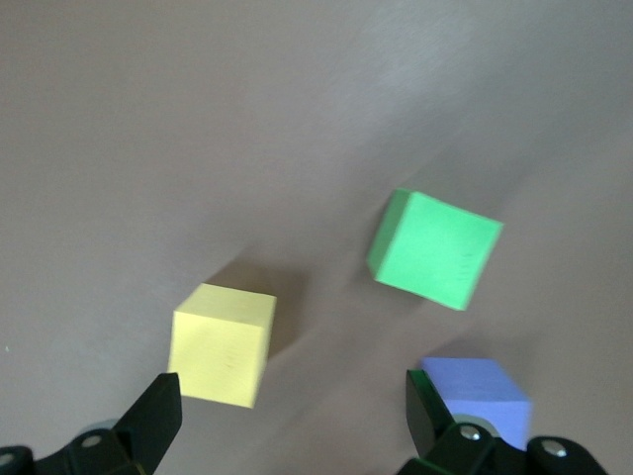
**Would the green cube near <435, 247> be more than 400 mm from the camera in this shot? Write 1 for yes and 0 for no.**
0

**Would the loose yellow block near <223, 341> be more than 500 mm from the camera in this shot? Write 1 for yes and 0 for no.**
0

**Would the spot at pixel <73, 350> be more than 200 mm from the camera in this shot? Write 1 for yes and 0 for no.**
1

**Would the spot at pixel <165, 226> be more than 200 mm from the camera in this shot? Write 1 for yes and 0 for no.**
1

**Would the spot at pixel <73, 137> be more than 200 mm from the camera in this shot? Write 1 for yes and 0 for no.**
1

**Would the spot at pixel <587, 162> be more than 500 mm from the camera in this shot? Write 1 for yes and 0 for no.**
0

